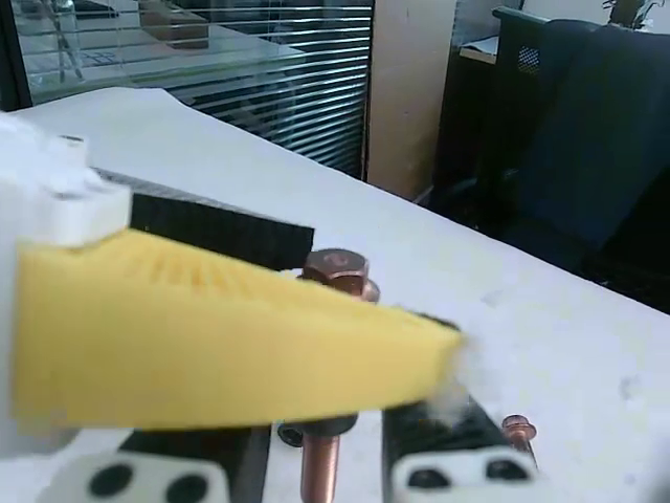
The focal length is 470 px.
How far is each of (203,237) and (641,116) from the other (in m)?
0.431

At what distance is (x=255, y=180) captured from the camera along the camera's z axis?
0.510m

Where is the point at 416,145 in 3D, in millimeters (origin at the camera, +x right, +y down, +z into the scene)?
(180, -275, 1215)

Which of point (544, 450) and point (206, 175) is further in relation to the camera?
point (206, 175)

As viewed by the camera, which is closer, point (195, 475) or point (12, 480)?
point (195, 475)

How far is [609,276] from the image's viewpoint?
0.542 metres

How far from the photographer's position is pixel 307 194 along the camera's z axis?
49.9 centimetres

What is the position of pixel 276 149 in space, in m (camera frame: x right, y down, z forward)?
(-0.087, -0.128, 0.591)

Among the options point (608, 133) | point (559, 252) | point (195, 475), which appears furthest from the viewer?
point (559, 252)

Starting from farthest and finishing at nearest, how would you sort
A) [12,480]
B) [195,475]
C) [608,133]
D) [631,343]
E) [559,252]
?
[559,252]
[608,133]
[631,343]
[12,480]
[195,475]

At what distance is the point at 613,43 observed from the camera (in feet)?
1.409

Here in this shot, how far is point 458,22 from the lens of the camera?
44.42 inches

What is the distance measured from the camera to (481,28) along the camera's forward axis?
4.010ft

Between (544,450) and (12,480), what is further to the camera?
(544,450)

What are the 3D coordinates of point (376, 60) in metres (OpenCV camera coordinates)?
(0.062, -0.394, 0.974)

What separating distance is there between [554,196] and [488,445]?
0.461 metres

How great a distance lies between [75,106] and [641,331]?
68.0cm

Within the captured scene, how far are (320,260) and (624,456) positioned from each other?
243 millimetres

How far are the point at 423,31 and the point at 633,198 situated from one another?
2.451 feet

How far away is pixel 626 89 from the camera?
42.1cm

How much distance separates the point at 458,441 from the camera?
8.4 centimetres

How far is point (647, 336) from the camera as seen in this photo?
35.9 cm

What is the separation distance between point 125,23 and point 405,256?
63.8 centimetres
